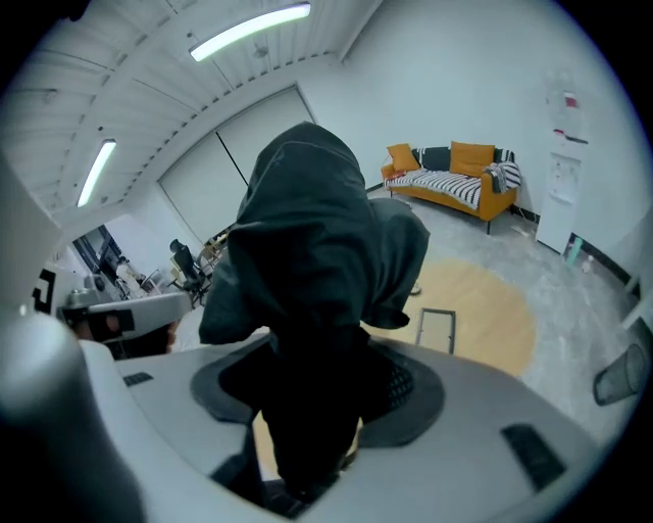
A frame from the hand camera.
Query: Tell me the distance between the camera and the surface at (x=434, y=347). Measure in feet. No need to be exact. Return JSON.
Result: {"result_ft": 1}
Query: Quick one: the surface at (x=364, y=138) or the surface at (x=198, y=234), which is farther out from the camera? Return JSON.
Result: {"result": "surface at (x=198, y=234)"}
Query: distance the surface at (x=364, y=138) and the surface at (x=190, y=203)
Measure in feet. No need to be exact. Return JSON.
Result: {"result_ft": 12}
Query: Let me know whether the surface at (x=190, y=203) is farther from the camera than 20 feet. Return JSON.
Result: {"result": false}
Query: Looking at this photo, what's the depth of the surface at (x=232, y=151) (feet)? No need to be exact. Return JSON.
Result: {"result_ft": 8}
